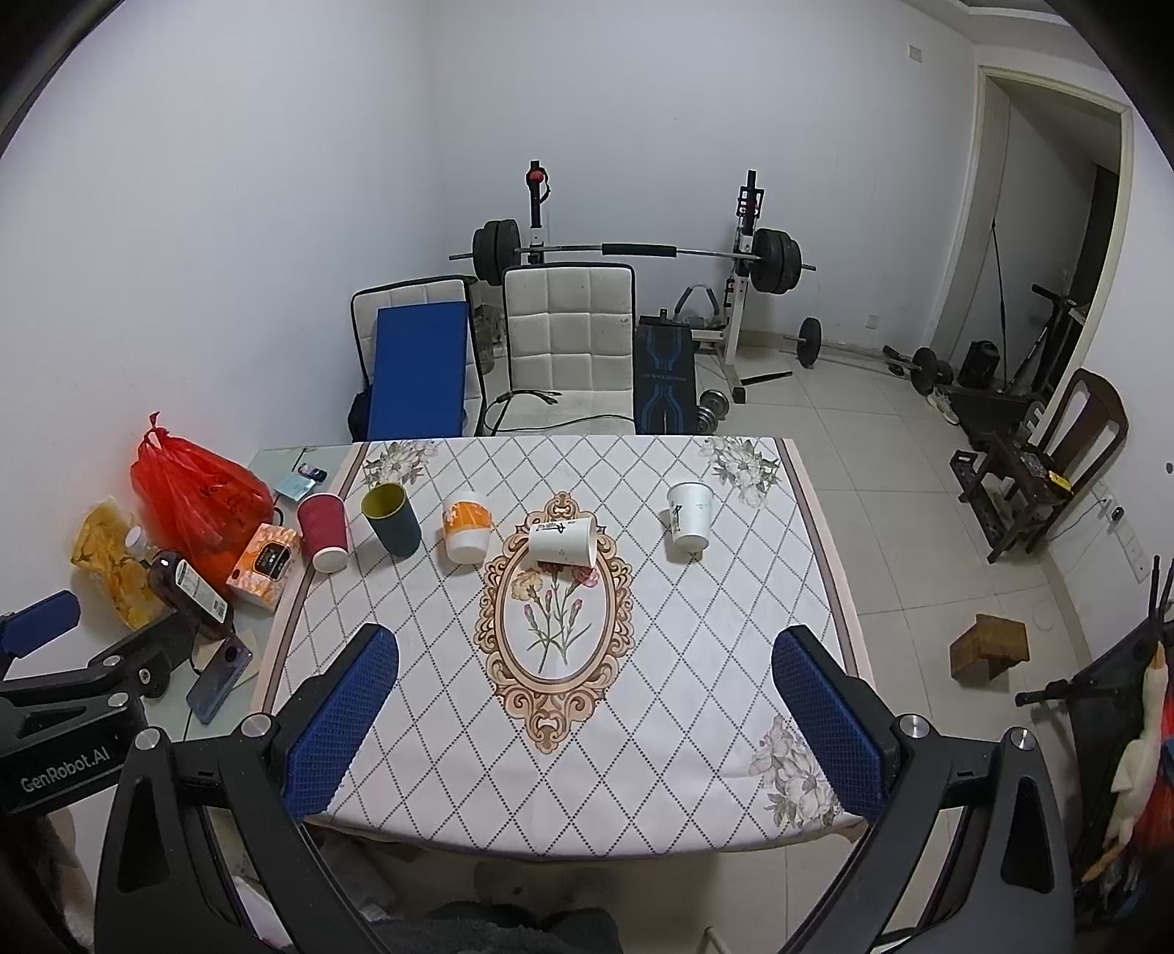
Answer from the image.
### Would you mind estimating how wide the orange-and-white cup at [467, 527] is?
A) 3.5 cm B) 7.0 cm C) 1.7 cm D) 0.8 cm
B

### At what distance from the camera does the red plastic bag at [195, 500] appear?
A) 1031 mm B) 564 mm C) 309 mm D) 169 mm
B

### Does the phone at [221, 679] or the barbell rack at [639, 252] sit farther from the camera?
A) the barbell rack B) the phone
A

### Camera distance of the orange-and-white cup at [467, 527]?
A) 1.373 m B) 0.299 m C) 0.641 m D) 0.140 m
C

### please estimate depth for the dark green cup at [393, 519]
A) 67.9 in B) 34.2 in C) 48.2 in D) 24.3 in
D

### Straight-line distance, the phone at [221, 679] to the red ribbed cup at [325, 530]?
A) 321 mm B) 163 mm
A

